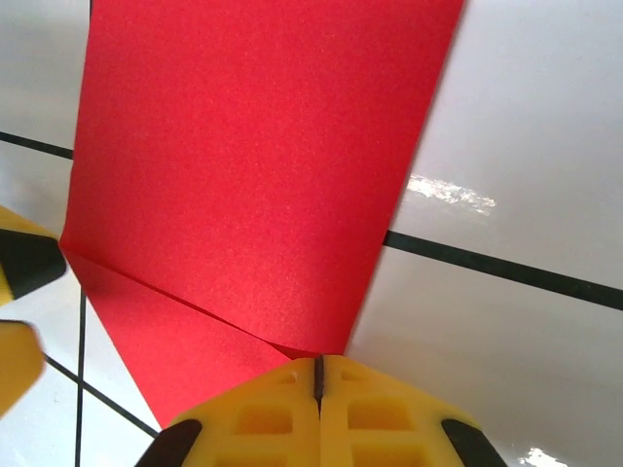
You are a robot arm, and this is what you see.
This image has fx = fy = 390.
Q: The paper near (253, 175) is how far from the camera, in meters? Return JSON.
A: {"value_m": 0.112}
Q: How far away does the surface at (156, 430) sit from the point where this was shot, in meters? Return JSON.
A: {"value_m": 0.150}
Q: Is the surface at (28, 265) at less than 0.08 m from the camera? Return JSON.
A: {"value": false}
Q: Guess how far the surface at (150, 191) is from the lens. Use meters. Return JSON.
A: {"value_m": 0.134}
